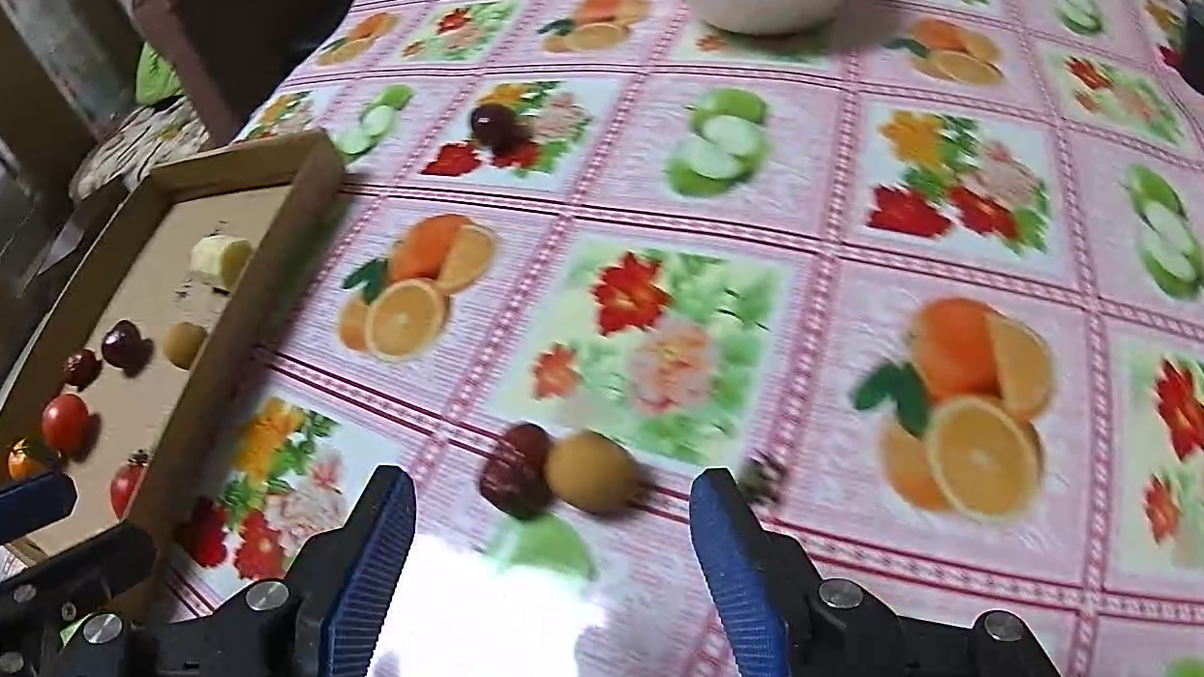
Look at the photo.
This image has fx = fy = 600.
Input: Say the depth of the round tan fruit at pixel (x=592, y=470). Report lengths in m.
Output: Estimated at 0.180 metres.
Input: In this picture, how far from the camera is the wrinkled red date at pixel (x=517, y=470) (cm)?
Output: Around 19.3 centimetres.
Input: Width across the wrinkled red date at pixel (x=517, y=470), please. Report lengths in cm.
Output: About 2.3 centimetres across.
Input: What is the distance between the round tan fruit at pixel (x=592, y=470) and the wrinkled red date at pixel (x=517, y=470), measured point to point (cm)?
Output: About 2.7 centimetres apart.
